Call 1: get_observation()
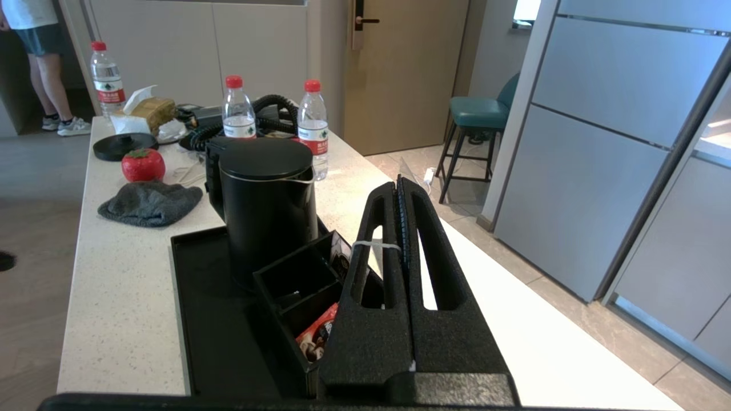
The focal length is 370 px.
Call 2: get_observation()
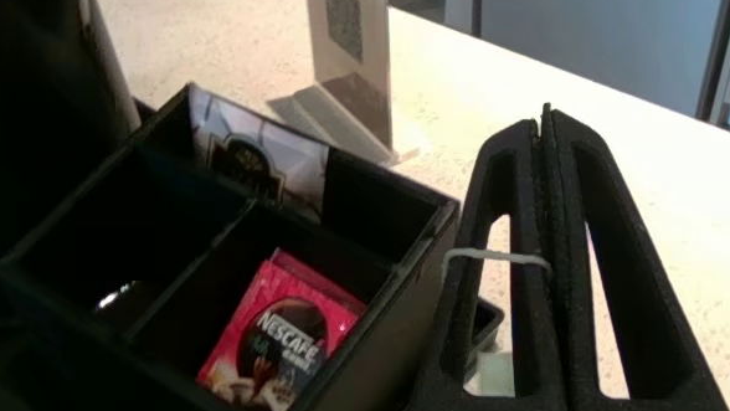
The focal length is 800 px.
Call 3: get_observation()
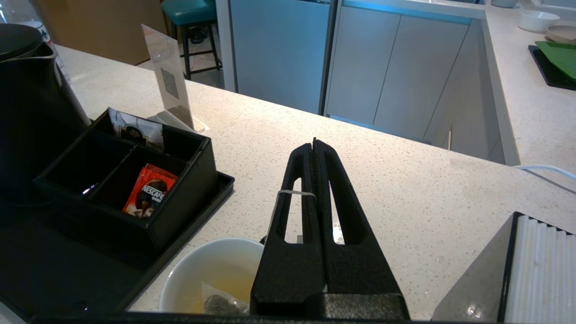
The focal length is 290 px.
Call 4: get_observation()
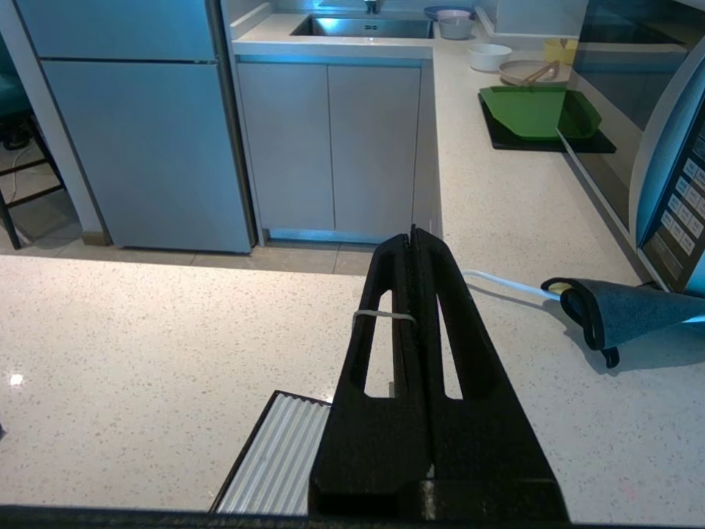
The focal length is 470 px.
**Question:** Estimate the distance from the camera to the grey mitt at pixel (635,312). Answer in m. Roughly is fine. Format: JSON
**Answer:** {"result_m": 0.4}

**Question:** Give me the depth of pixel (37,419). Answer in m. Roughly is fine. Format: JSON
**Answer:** {"result_m": 0.4}

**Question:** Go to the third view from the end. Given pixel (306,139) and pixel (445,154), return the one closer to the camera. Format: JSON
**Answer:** {"result": "pixel (306,139)"}

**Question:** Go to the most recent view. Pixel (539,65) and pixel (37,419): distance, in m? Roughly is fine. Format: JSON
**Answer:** {"result_m": 1.2}

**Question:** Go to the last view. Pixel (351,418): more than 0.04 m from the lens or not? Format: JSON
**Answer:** {"result": true}

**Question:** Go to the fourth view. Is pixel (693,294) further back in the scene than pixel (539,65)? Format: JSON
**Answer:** {"result": false}

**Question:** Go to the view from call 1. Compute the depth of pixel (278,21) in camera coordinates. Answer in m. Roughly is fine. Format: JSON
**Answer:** {"result_m": 2.2}

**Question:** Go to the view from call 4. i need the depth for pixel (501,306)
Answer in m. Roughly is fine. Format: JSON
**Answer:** {"result_m": 0.5}

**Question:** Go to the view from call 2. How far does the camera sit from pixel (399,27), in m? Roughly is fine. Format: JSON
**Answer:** {"result_m": 0.6}

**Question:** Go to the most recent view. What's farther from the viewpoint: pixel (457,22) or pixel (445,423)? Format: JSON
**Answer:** {"result": "pixel (457,22)"}

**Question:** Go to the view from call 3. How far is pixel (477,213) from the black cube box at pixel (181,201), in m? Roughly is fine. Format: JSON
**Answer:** {"result_m": 0.4}

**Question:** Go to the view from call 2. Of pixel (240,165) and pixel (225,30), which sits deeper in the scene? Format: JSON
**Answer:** {"result": "pixel (225,30)"}

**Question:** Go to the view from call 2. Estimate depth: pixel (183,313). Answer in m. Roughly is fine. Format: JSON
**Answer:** {"result_m": 0.3}

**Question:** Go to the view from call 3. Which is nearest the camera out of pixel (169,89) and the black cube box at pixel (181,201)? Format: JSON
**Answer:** {"result": "black cube box at pixel (181,201)"}

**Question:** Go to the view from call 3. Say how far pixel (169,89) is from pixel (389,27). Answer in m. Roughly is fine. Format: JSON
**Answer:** {"result_m": 1.2}

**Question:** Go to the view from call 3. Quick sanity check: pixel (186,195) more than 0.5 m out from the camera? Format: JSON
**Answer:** {"result": false}

